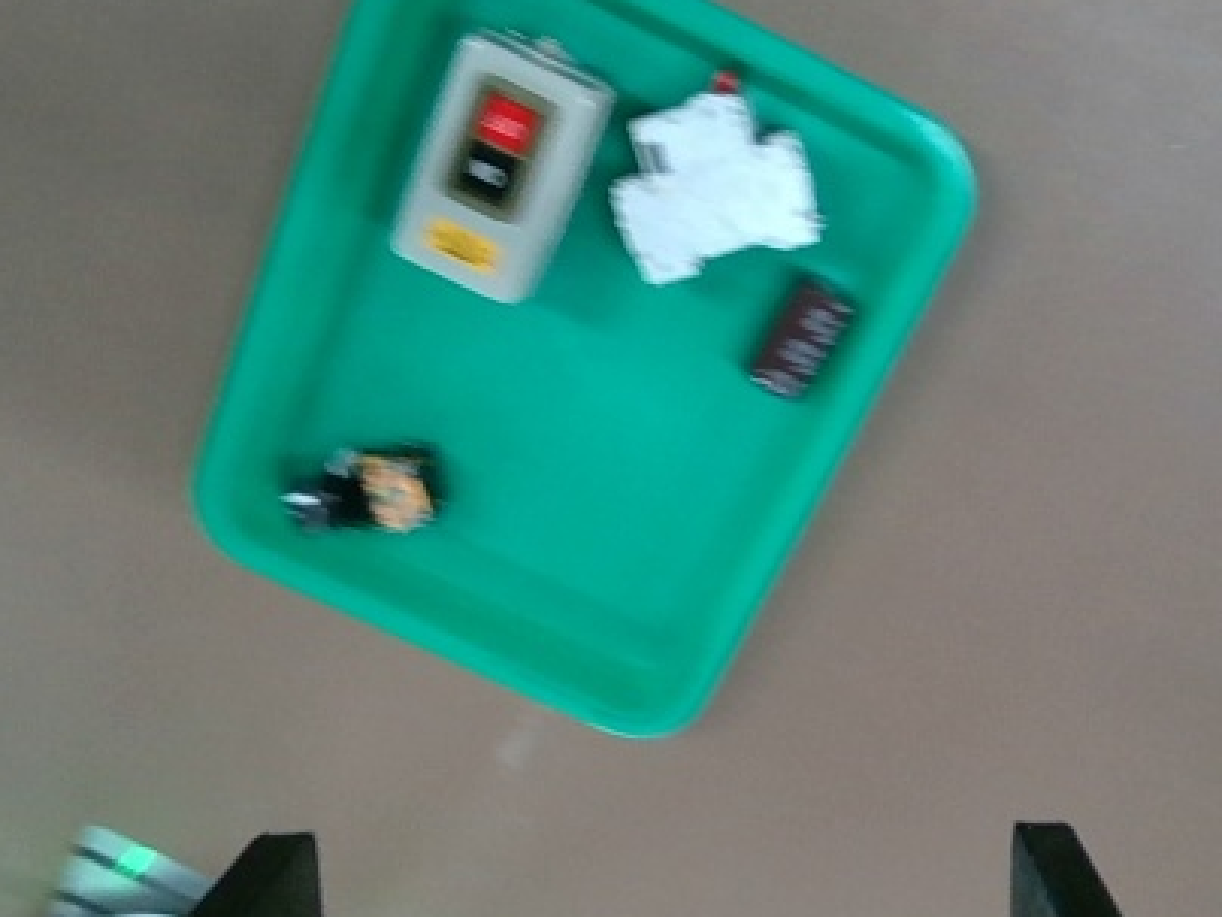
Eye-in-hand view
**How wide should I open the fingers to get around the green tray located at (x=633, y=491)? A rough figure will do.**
Roughly 10 in.

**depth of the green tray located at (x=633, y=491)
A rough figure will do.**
Roughly 22 in.

